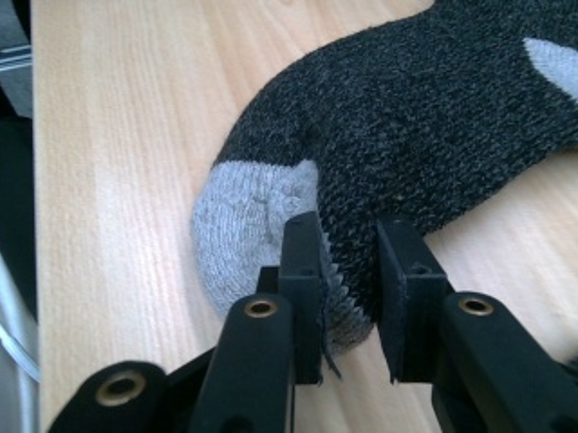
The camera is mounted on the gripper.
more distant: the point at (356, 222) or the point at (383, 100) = the point at (383, 100)
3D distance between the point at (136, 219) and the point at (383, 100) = 9.7 centimetres
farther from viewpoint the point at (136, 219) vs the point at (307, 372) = the point at (136, 219)
